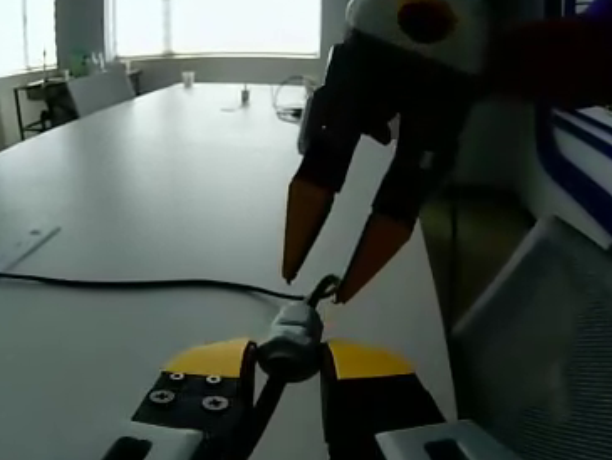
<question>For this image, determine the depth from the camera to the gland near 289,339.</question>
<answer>Depth: 0.113 meters.</answer>
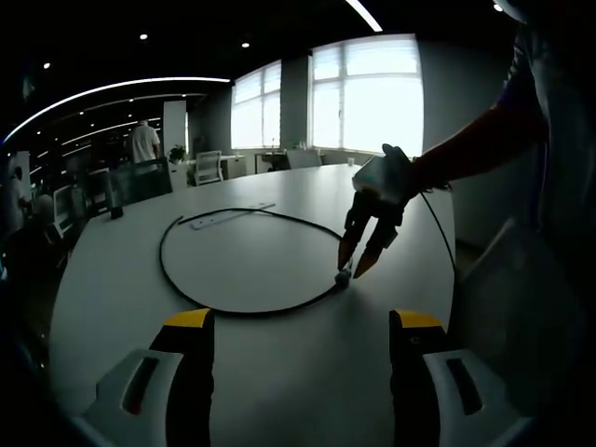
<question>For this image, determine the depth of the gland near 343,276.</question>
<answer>Depth: 0.300 meters.</answer>
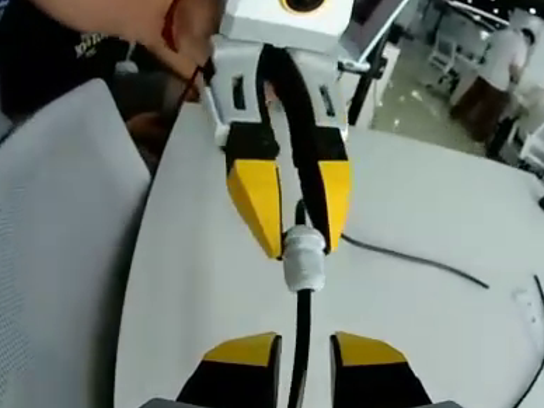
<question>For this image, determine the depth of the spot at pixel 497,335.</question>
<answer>Depth: 0.312 meters.</answer>
